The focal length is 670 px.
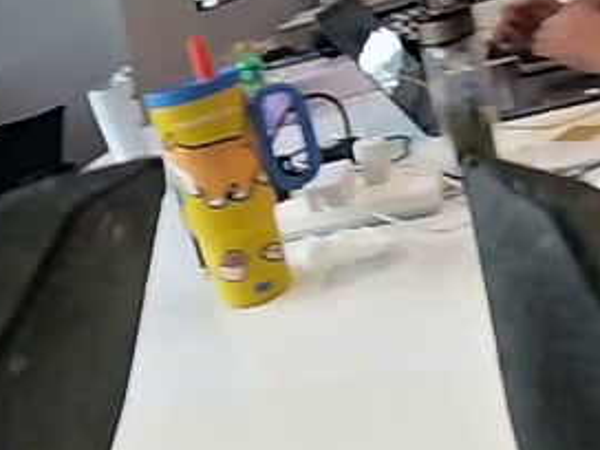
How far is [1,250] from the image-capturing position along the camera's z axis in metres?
0.067

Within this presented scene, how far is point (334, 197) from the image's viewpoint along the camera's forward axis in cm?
66.9

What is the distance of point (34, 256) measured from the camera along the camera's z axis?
0.217 ft

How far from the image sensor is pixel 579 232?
0.226 feet

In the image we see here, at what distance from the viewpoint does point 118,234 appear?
0.082 metres

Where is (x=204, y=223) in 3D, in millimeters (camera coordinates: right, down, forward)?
(-81, -2, 566)

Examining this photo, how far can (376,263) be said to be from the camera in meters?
0.599

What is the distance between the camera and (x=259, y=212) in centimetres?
56.6

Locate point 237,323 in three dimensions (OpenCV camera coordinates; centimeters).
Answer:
(-5.3, 8.2, 57.5)

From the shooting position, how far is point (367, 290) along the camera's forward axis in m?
0.561

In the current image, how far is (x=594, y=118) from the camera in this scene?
78.7cm

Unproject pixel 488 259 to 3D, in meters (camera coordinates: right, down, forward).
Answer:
(0.025, 0.004, 0.091)
